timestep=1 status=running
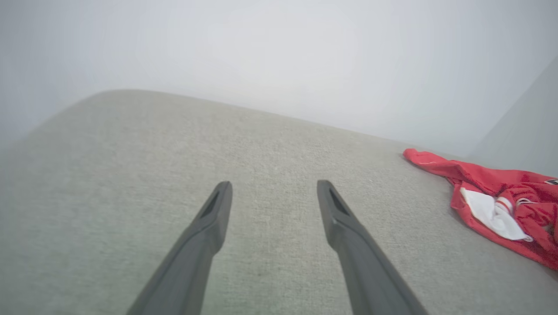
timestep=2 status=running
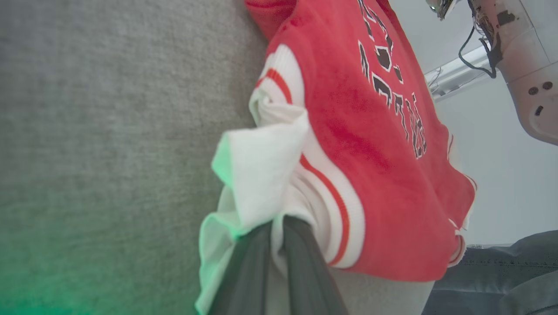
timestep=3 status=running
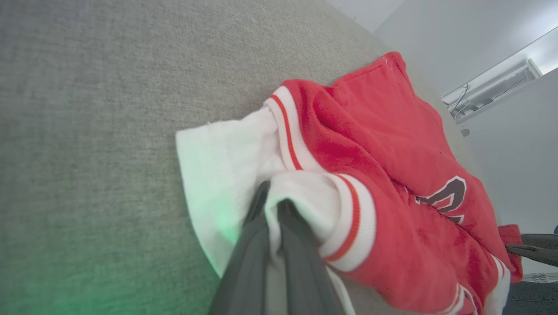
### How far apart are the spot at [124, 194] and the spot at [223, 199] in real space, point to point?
approx 1.3 inches

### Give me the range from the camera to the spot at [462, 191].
Depth: 7.2 inches.

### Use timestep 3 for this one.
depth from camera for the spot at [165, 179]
That's 3.1 inches.

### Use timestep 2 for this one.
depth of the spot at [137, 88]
Around 2.4 inches.

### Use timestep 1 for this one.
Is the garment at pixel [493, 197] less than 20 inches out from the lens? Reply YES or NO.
YES

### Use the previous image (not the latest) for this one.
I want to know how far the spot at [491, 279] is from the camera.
That's 24.8 inches.

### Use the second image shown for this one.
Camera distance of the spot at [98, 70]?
The spot at [98, 70] sits about 2.1 inches away.

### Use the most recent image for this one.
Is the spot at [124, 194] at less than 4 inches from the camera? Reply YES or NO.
YES

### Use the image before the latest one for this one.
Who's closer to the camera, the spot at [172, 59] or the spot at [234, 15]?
I'd say the spot at [172, 59].

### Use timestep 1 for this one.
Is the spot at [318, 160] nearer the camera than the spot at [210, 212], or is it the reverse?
The spot at [210, 212], it seems.

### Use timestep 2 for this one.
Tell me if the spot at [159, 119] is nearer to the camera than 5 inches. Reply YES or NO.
YES

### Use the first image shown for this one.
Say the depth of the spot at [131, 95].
I'd estimate 14.7 inches.

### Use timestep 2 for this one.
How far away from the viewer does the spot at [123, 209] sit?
About 2.1 inches from the camera.

